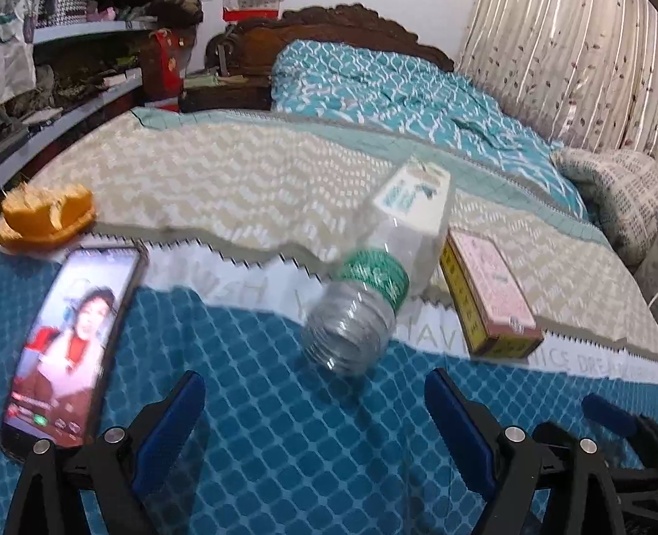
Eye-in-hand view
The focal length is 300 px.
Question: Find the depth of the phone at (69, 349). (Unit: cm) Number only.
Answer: 11.9

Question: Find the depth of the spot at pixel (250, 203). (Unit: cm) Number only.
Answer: 26.9

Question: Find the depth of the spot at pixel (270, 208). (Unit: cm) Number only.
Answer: 26.8

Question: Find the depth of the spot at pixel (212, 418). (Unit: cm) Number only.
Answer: 12.3

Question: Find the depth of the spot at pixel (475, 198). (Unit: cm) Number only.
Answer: 40.2

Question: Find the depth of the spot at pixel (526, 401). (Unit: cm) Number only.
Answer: 15.6

